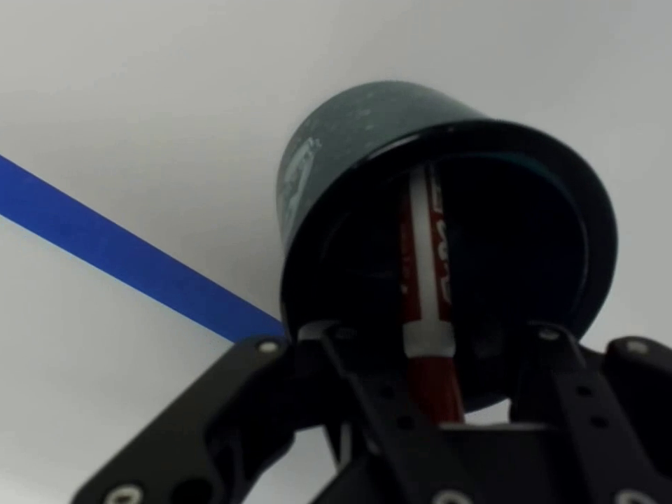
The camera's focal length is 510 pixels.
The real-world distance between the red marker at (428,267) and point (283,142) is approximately 88 millimetres.
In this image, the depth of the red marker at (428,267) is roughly 171 millimetres.
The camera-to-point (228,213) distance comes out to 230 millimetres.
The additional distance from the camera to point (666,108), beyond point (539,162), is 101 millimetres.
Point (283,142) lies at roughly 219 millimetres from the camera.
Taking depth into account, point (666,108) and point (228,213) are 206 millimetres apart.
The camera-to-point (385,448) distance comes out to 81 millimetres.
